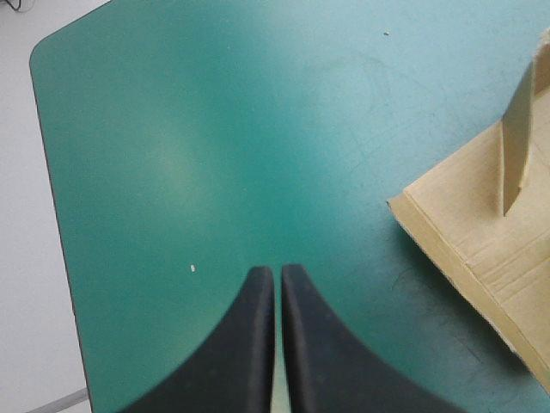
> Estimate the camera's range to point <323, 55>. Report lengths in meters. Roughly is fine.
0.46 meters
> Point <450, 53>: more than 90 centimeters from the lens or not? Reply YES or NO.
NO
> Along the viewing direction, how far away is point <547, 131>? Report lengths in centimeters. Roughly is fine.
36 centimeters
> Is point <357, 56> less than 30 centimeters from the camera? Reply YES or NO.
NO
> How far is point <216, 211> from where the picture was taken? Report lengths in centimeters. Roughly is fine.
45 centimeters
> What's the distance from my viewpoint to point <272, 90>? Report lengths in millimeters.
463 millimeters
